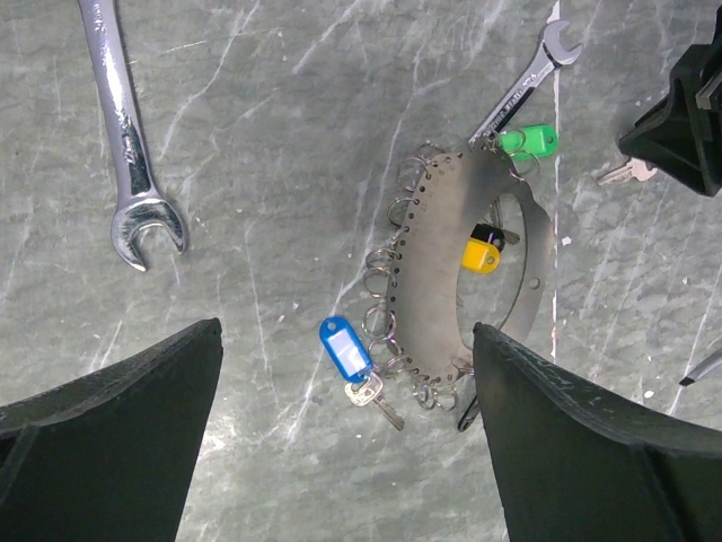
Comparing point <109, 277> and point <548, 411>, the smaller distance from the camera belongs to point <548, 411>.
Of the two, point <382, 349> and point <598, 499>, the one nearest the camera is point <598, 499>.
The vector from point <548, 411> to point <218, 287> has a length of 26.5 cm.
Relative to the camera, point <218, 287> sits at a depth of 31.9 cm.
